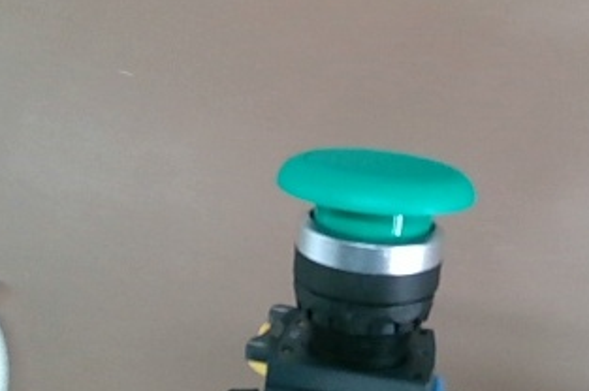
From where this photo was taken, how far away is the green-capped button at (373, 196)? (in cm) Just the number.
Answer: 13.9
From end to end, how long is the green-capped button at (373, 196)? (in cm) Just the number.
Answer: 3.8
